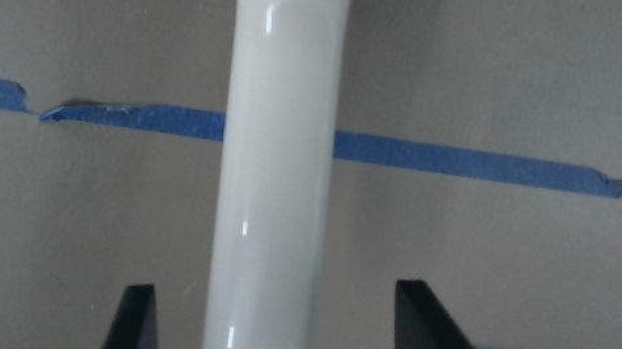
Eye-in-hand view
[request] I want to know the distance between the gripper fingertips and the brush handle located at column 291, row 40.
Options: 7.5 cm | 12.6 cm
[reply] 7.5 cm
